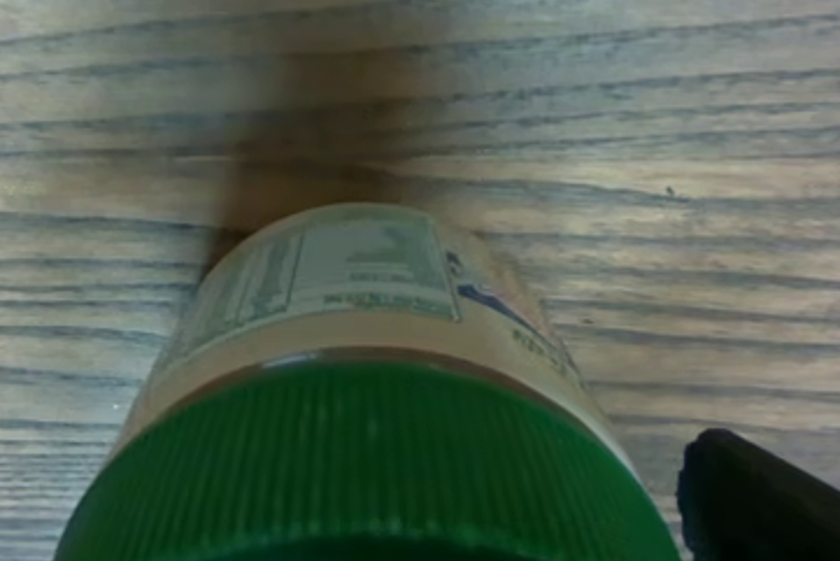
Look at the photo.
The off-center distance of the green-capped bottle located at (361, 448) from the gripper centerline is 0.3 centimeters to the right.
From the viewpoint of this photo, the green-capped bottle located at (361, 448) is 6.4 centimeters away.
